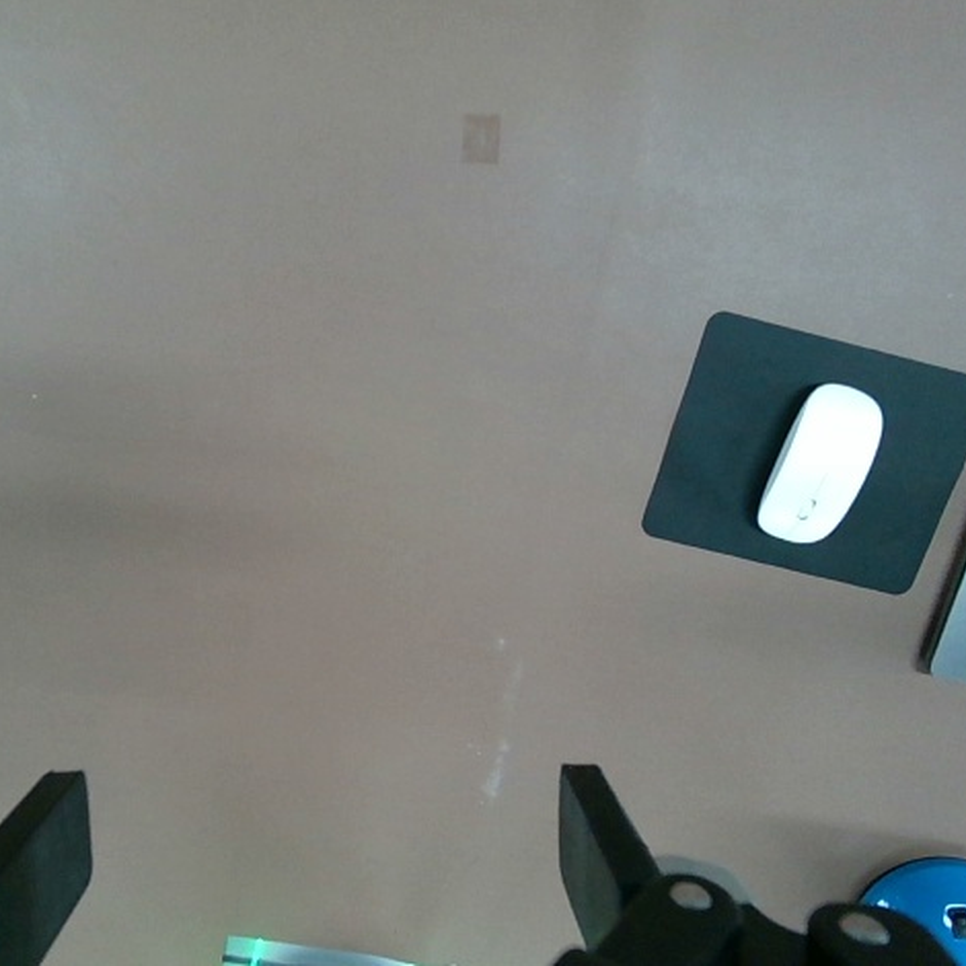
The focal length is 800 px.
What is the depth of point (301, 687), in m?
0.602
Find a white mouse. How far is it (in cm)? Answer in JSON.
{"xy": [831, 447], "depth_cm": 53.2}
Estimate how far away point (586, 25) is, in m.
0.491
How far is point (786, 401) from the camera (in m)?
0.548
